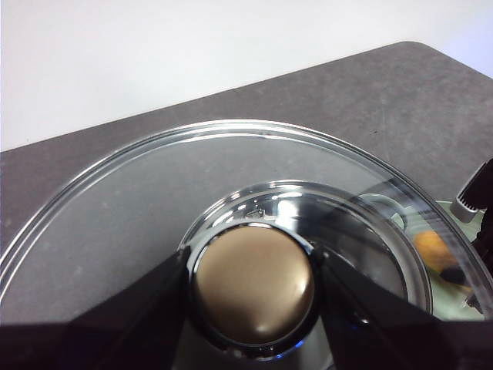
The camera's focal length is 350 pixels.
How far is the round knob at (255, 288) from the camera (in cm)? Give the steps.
True span: about 3.6 cm
Edge pixels: (235, 227), (273, 341)
Span in pixels = sqrt((273 - 235)^2 + (341 - 227)^2) = 120 px
Distance from the camera = focal length * true span / span in pixels = 350 * 3.6 / 120 = 10.5 cm
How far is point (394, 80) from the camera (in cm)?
84.7
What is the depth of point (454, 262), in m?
0.186
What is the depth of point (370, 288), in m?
0.095
